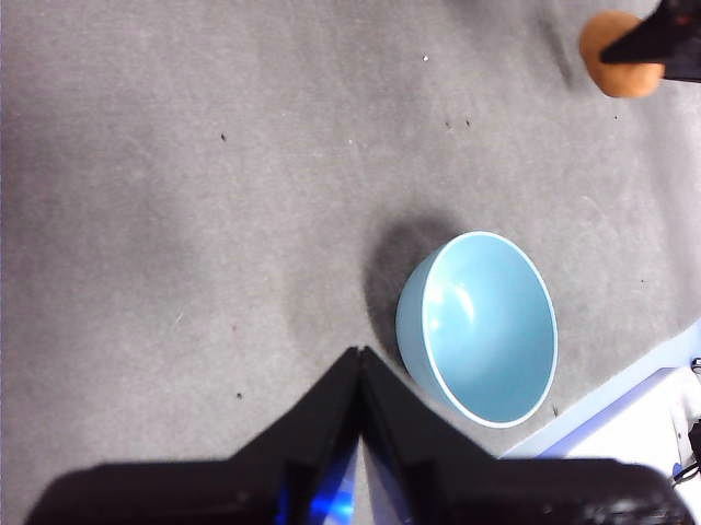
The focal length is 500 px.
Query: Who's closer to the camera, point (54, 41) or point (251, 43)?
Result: Point (54, 41).
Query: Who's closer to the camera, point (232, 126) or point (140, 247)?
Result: Point (140, 247).
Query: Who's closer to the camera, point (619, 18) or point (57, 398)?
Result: Point (57, 398).
